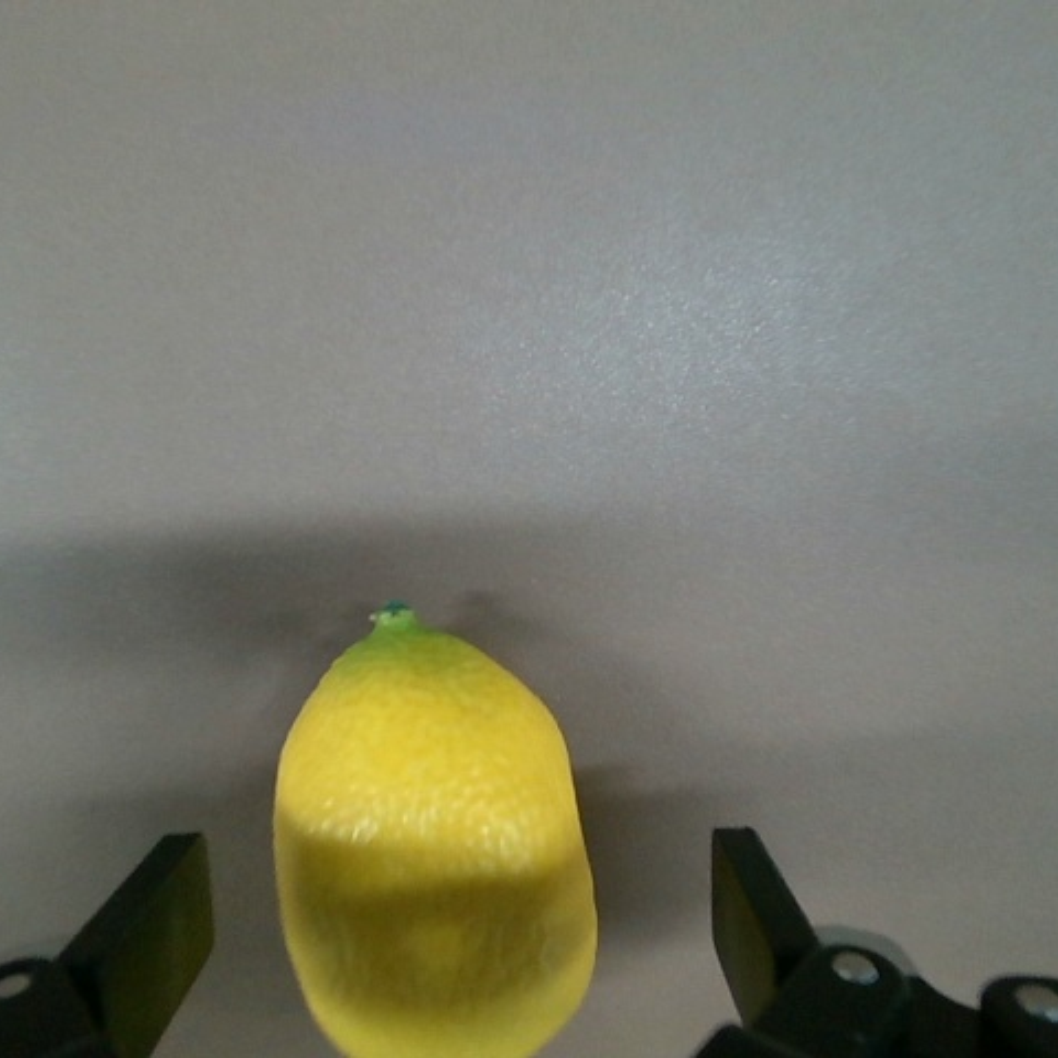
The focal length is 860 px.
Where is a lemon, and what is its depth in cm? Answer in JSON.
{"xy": [437, 913], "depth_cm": 13.8}
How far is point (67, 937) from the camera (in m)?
0.202
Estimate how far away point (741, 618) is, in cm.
19.5
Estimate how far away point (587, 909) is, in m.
0.156
